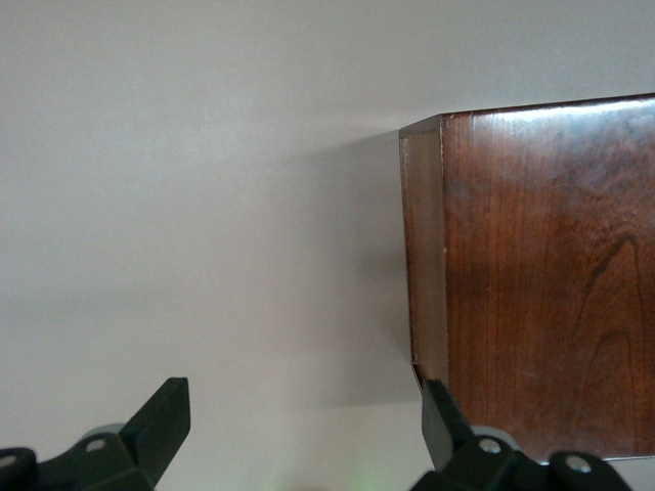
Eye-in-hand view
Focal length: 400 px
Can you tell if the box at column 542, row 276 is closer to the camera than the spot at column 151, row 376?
Yep.

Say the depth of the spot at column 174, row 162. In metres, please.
0.540 m.

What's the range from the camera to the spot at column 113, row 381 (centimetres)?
61.6 cm.

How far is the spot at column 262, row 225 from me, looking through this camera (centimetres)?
55.8 cm.

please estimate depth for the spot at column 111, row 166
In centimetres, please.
54.3 cm.

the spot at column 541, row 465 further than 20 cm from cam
Nope.

